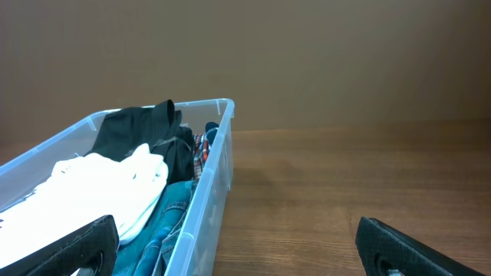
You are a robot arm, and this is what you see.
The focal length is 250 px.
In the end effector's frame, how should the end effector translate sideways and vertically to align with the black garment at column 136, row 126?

left 7.1 inches / down 3.3 inches

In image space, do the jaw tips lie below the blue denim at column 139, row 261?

no

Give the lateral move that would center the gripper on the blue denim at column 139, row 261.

left 3.4 inches

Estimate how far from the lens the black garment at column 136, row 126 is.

roughly 16.3 inches

